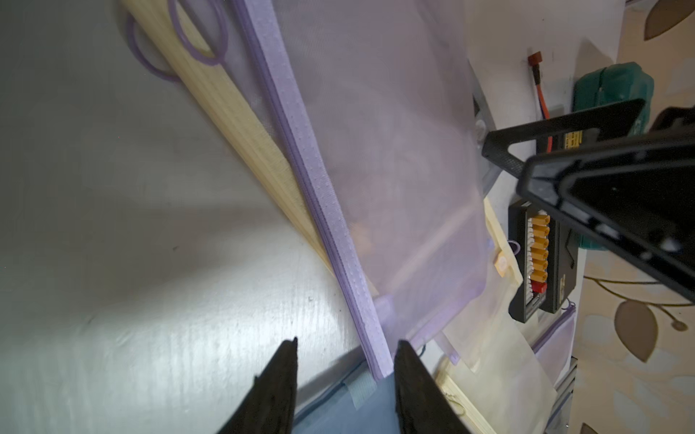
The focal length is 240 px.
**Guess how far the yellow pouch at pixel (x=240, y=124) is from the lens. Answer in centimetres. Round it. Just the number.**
11

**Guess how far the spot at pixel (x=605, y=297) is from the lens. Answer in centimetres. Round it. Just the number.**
52

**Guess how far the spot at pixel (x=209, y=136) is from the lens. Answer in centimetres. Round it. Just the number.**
11

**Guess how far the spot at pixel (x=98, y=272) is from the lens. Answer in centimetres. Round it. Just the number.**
10

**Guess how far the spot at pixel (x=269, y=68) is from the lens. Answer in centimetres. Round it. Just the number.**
11

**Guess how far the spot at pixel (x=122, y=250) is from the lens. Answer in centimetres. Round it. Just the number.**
10

